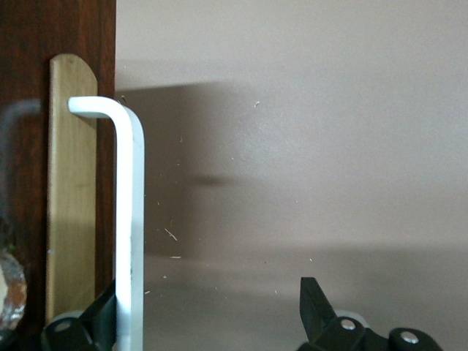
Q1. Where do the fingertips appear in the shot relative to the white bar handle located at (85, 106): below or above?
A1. The fingertips appear below the white bar handle located at (85, 106) in the shot.

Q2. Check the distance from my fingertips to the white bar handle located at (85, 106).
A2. 0.118 m in a straight line.

